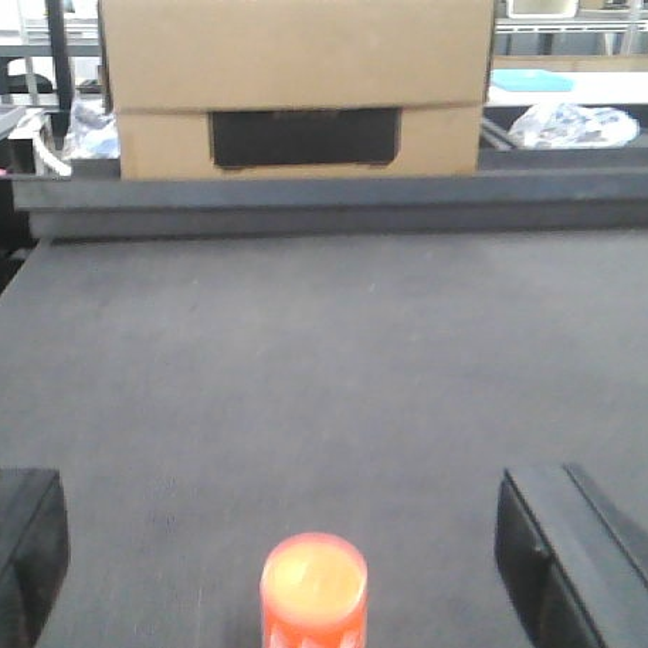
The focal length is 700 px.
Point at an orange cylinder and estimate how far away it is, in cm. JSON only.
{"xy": [315, 611], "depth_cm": 29.0}
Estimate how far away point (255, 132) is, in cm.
85.3
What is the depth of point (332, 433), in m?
0.528
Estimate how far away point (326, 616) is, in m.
0.288
